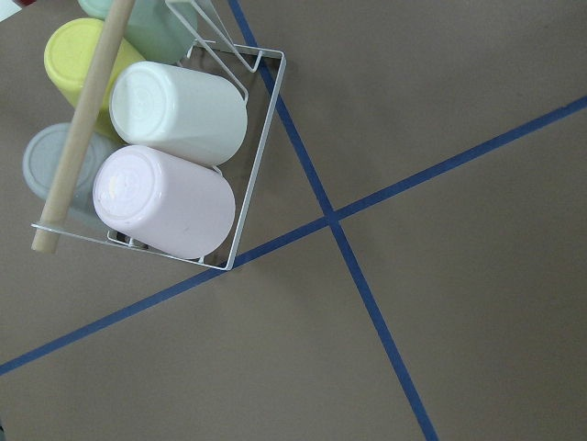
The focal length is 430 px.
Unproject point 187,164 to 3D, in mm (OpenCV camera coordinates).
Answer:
(-74, -41, 299)

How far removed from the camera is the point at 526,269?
0.370 metres

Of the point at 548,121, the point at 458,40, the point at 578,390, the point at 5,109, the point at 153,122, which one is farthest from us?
the point at 5,109

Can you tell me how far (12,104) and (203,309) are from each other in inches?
13.28

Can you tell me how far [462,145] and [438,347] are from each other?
185 mm

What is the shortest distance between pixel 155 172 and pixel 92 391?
0.278 m

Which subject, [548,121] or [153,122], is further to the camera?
[548,121]

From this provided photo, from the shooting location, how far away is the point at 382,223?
0.398 metres

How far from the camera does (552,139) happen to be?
0.382 metres

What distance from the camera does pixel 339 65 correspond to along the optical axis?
1.411 ft

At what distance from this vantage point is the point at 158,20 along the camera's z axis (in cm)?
32.5

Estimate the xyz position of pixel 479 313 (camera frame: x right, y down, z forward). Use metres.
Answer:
(0.161, 0.079, 0.371)

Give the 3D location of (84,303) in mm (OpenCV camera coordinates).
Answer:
(-216, 83, 440)

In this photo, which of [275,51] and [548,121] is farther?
[275,51]

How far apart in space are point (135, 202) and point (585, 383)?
1.236 feet

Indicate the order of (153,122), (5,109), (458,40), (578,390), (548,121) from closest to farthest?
(153,122) → (578,390) → (548,121) → (458,40) → (5,109)

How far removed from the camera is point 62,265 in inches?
17.76

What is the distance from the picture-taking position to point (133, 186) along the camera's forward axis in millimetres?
268

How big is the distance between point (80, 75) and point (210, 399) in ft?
0.971

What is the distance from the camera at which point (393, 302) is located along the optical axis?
385mm

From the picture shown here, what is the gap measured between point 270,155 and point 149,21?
0.160m

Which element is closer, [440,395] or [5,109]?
[440,395]

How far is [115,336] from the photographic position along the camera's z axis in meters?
0.428
